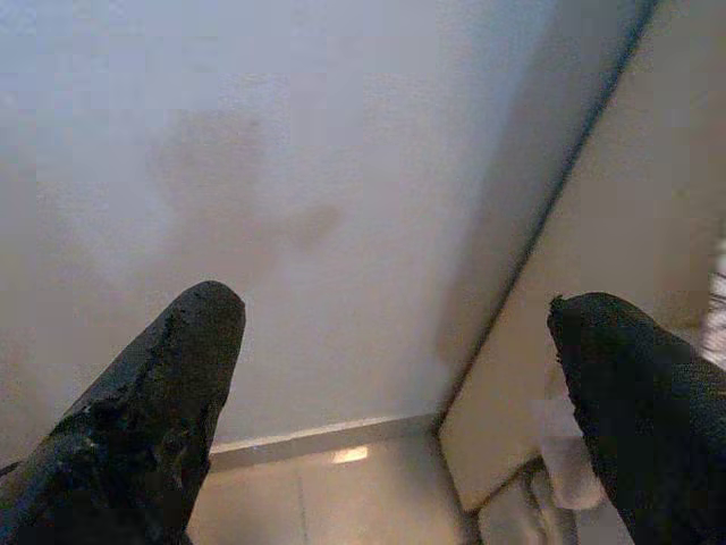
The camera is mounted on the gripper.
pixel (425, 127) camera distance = 31.8 cm.
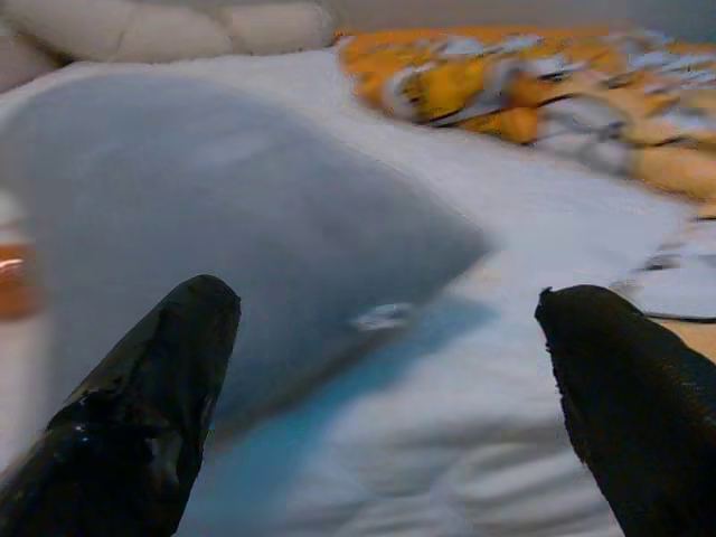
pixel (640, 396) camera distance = 6.8 cm.
